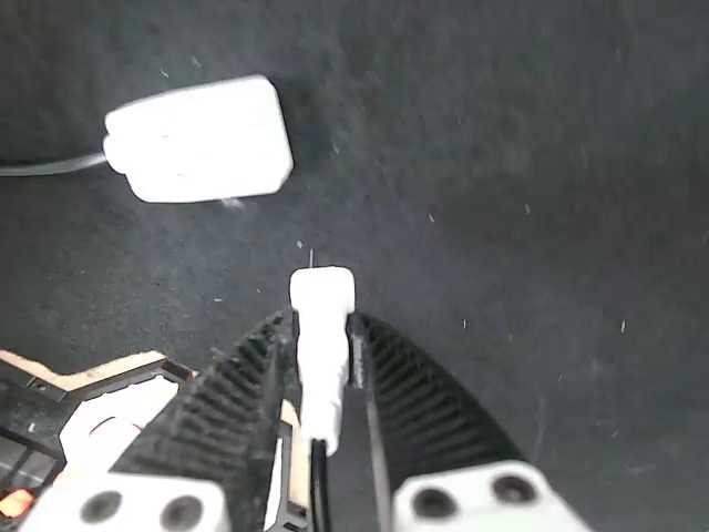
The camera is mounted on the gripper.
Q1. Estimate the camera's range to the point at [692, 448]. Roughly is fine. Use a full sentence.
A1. As far as I can tell, the point at [692, 448] is 8 in from the camera.

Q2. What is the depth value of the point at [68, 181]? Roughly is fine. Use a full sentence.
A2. The camera sees the point at [68, 181] at a depth of 7 in.

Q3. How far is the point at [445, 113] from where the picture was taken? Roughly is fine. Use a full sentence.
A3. The scene depth at the point at [445, 113] is 6 in.

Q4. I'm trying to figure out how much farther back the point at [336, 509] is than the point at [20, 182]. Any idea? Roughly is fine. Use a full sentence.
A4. From the viewpoint, the point at [336, 509] is farther than the point at [20, 182] by approximately 3 in.

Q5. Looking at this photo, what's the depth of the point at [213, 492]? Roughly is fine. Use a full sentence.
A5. The point at [213, 492] lies at roughly 3 in from the camera.

